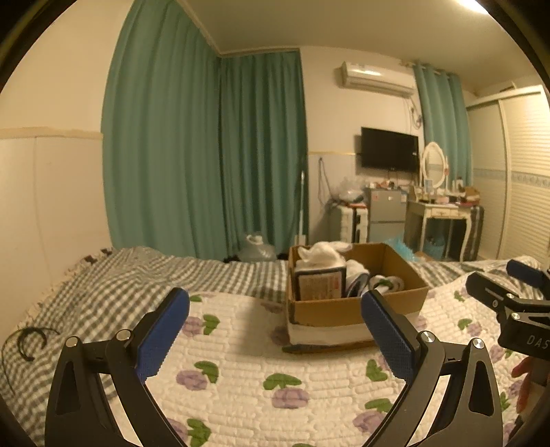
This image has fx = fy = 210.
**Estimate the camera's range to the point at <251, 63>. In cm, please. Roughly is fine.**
~180 cm

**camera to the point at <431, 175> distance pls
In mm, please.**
~1824 mm

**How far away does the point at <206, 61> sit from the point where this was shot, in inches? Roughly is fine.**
~57 in

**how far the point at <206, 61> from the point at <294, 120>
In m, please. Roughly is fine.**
~1.09 m

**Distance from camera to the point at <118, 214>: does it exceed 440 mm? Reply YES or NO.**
YES

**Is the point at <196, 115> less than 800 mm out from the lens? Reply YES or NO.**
NO

